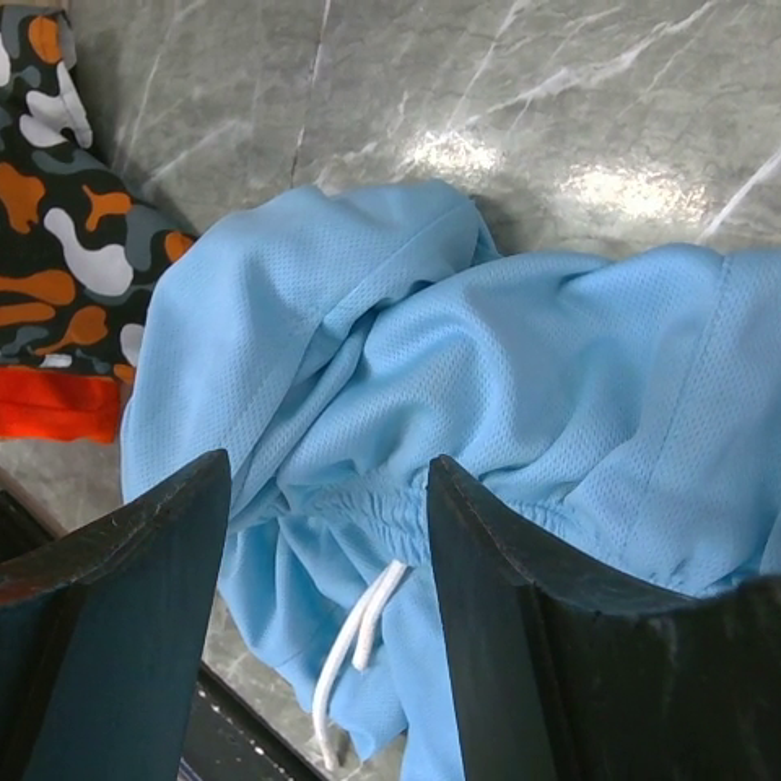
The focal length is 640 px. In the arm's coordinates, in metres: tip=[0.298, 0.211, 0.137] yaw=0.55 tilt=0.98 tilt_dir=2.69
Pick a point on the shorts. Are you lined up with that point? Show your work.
Shorts: pixel (547, 375)
Spot straight below the gripper: (468, 429)
Gap right in the picture ≈ 0.019 m
Gap up in the picture ≈ 0.017 m
Picture right, in the arm's axes = (cos(yaw), sin(yaw)) = (cos(0.55), sin(0.55)) = (0.853, 0.523)
Picture up, in the arm's axes = (-sin(yaw), cos(yaw)) = (-0.523, 0.853)
Move = gap right * picture right + gap up * picture up = 0.019 * (0.853, 0.523) + 0.017 * (-0.523, 0.853) = (0.007, 0.024) m
Target = tip + move = (0.298, 0.211) + (0.007, 0.024) = (0.305, 0.235) m
Length of the move = sqrt(0.007^2 + 0.024^2) = 0.025 m
Lined up (within 0.02 m)? 0.025 >= 0.02, so no
